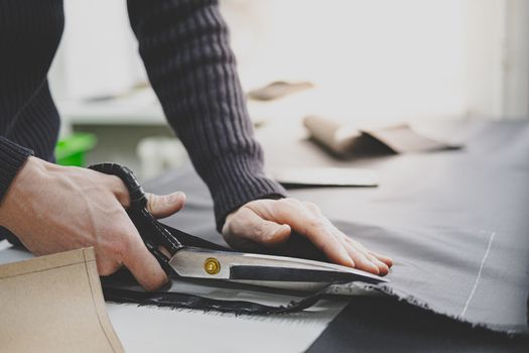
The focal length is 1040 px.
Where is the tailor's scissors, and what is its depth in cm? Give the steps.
Position in the image: (225, 258)
Endpoints: (90, 167), (386, 280)
Apparent size = √((386 - 90)² + (280 - 167)²) = 317 px
Physical size ≈ 27.0 cm
Distance from the camera = focal length × physical size / apparent size = 1040 × 27.0 / 317 = 88.6 cm
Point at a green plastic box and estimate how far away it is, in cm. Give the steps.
Position in the image: (75, 148)
Endpoints: (56, 160), (95, 136)
Apparent size = √((95 - 56)² + (160 - 136)²) = 46 px
Physical size ≈ 8.2 cm
Distance from the camera = focal length × physical size / apparent size = 1040 × 8.2 / 46 = 185.4 cm
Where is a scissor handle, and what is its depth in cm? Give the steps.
Position in the image: (143, 214)
Endpoints: (108, 162), (171, 271)
Apparent size = √((171 - 108)² + (271 - 162)²) = 126 px
Physical size ≈ 11.3 cm
Distance from the camera = focal length × physical size / apparent size = 1040 × 11.3 / 126 = 93.3 cm
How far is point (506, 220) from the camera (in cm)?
103.8
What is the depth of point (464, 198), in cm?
113.1
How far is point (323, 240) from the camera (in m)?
0.92
